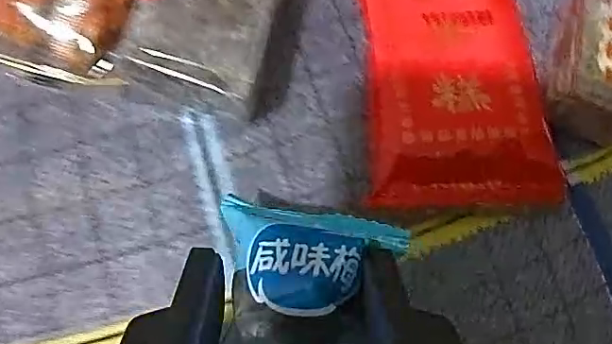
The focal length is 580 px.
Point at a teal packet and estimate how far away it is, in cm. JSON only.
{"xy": [302, 262], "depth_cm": 11.1}
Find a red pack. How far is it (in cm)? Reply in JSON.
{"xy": [454, 100], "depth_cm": 16.1}
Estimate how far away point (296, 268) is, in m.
0.111
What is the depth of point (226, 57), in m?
0.145
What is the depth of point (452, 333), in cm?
9.0
